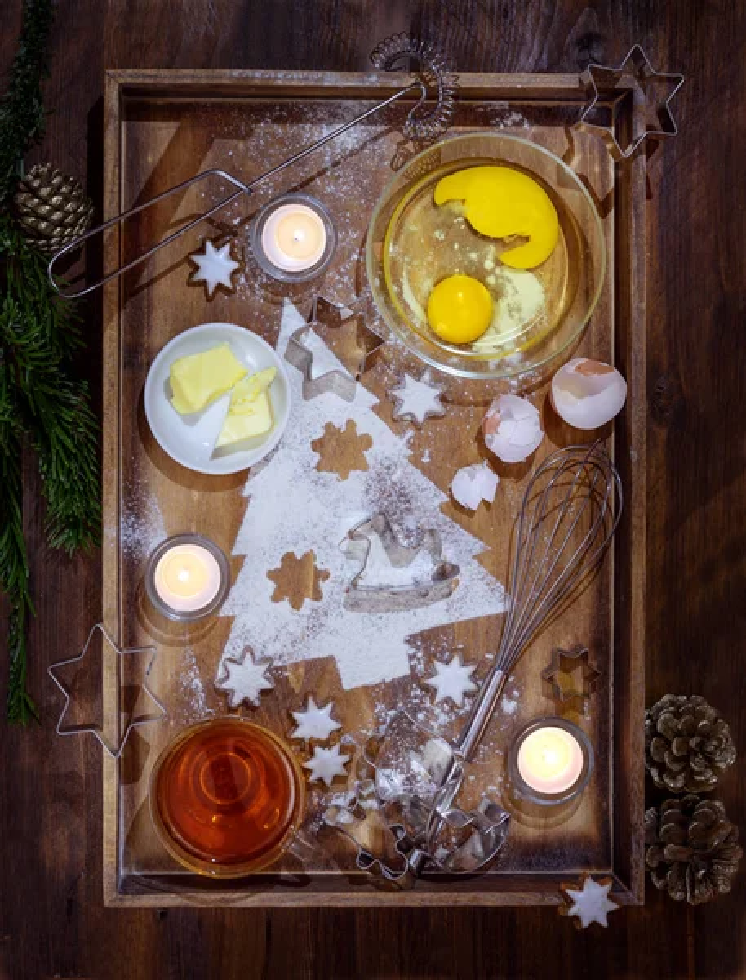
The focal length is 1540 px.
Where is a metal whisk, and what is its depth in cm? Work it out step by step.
Location: (536, 596)
Opposite edges: (418, 871), (598, 443)
Apparent span = √((598 − 418)² + (871 − 443)²) = 464 px
True span ≈ 26.1 cm
Distance from the camera = focal length × true span / apparent span = 1540 × 26.1 / 464 = 86.6 cm
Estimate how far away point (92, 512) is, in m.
0.863
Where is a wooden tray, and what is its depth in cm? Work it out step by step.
Location: (214, 508)
Opposite edges: (279, 77), (436, 900)
Apparent span = √((436 − 279)² + (900 − 77)²) = 838 px
True span ≈ 46.9 cm
Distance from the camera = focal length × true span / apparent span = 1540 × 46.9 / 838 = 86.2 cm
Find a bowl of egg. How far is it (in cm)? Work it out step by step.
Location: (487, 257)
Opposite edges: (470, 136), (503, 378)
Apparent span = √((503 − 470)² + (378 − 136)²) = 244 px
True span ≈ 13.6 cm
Distance from the camera = focal length × true span / apparent span = 1540 × 13.6 / 244 = 85.8 cm
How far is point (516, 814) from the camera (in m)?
0.866
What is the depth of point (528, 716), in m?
0.869
